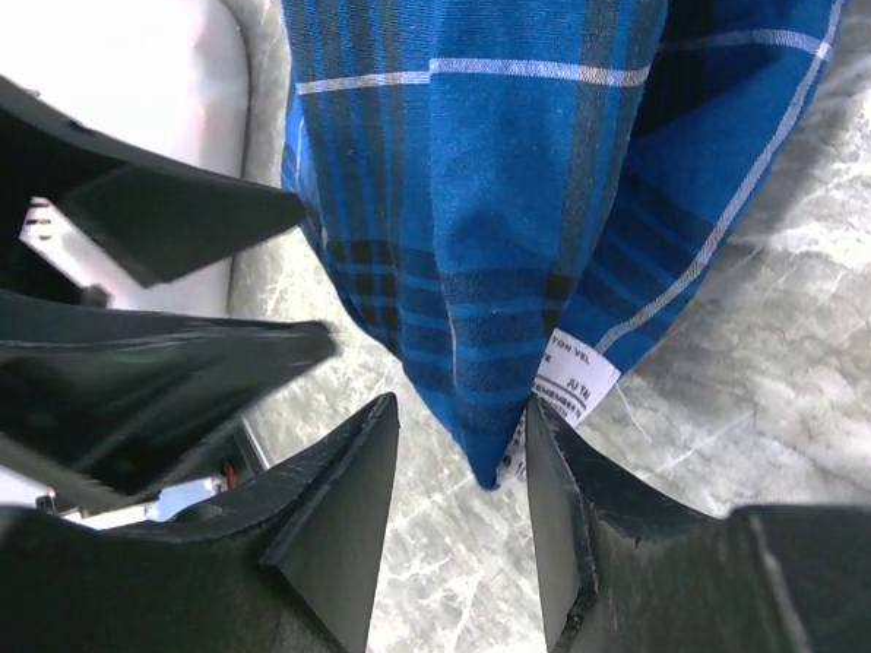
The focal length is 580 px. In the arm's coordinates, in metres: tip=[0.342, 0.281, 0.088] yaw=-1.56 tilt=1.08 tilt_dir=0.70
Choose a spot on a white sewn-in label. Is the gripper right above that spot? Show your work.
White sewn-in label: at (577, 377)
Spot straight below the gripper: (458, 408)
Error right in the image ≈ 0.010 m
Error up in the image ≈ 0.006 m
Image right, in the arm's axes = (cos(yaw), sin(yaw)) = (cos(-1.56), sin(-1.56)) = (0.011, -1.000)
Image up, in the arm's axes = (-sin(yaw), cos(yaw)) = (1.000, 0.011)
Move = error right × image right + error up × image up = 0.010 × (0.011, -1.000) + 0.006 × (1.000, 0.011) = (0.006, -0.010) m
Target = tip + move = (0.342, 0.281) + (0.006, -0.010) = (0.348, 0.271) m
Length of the move = √(0.006² + (-0.010)²) = 0.012 m
Lined up (within 0.02 m)? 0.012 < 0.02, so yes
